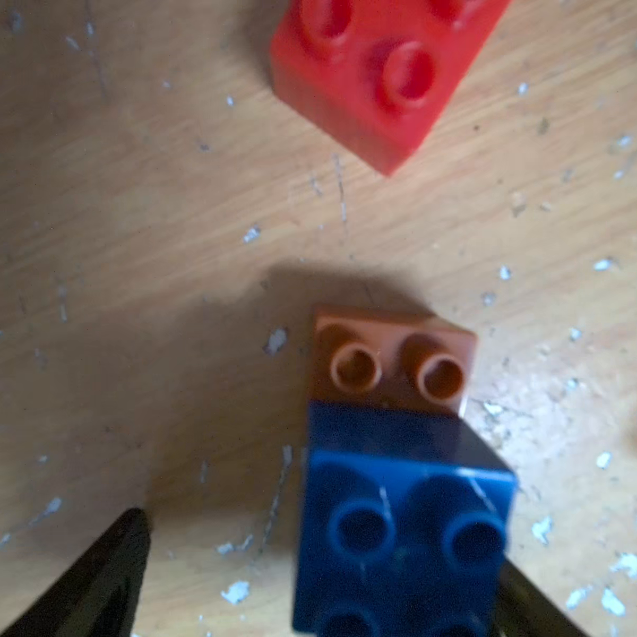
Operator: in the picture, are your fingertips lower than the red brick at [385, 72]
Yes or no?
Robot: Yes
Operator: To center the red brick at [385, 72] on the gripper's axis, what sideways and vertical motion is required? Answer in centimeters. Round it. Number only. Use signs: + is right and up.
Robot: (2, 10)
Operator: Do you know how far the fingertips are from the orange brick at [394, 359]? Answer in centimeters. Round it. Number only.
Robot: 5
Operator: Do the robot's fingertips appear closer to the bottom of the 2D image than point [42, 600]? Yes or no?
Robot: No
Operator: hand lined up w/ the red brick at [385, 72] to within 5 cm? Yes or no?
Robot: No
